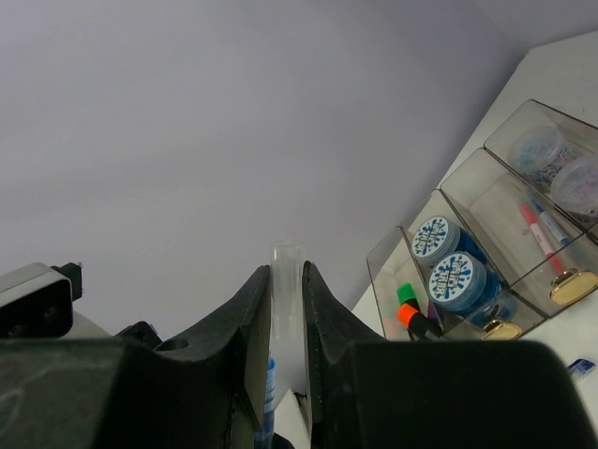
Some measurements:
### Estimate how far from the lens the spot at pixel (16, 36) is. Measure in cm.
48.0

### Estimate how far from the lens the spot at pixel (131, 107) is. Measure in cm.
52.9

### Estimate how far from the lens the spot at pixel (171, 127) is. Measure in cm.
54.8

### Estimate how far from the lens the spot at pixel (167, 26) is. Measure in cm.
52.1

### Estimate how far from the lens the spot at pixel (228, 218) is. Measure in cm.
59.5

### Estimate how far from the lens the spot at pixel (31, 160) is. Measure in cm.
50.9

